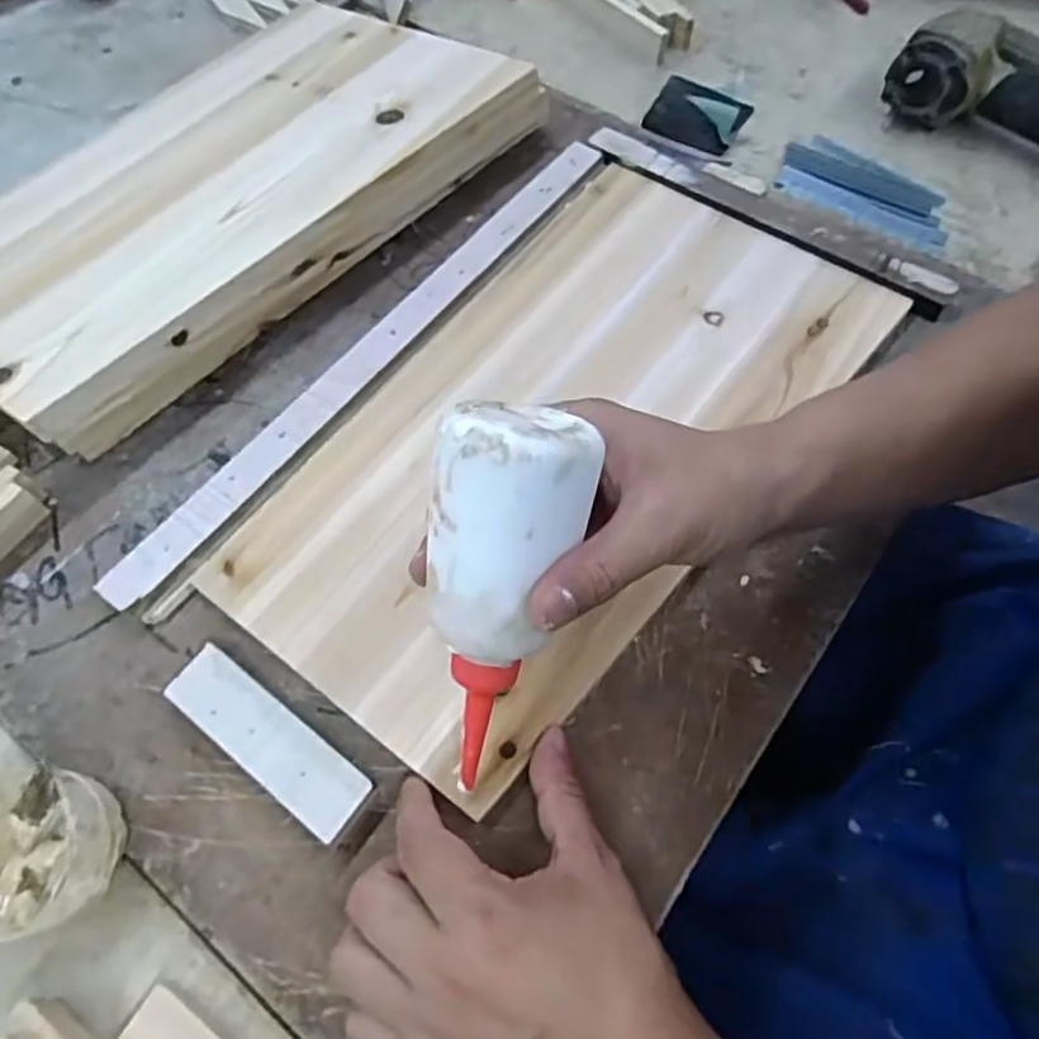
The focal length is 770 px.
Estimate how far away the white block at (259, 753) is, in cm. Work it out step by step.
Opposite edges: (187, 664), (351, 817)
Real span ≈ 10.6 cm
Span in pixels = √((351 − 187)² + (817 − 664)²) = 224 px
Distance = focal length × real span ÷ span in pixels = 770 × 10.6 ÷ 224 = 36.4 cm
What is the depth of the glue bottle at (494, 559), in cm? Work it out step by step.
Opposite edges: (524, 405), (467, 793)
Real span ≈ 15.7 cm
Span in pixels = √((524 − 467)² + (793 − 405)²) = 392 px
Distance = focal length × real span ÷ span in pixels = 770 × 15.7 ÷ 392 = 30.8 cm
